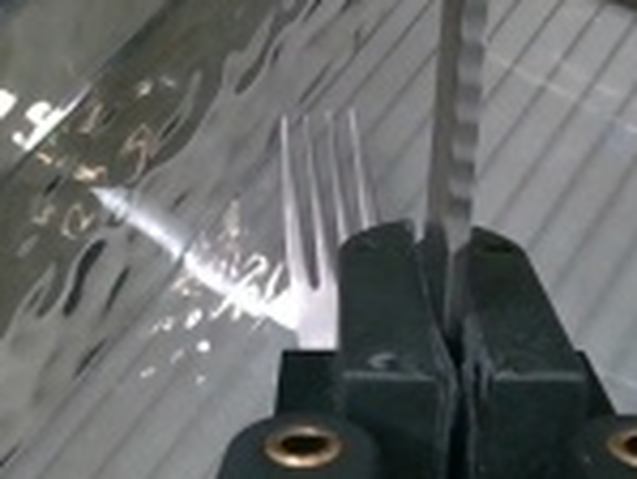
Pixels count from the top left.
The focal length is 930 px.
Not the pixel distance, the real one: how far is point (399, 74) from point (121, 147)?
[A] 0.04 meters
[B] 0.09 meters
B
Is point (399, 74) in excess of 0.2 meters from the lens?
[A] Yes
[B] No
A
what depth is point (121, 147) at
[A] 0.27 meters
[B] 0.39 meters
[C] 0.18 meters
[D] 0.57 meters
C
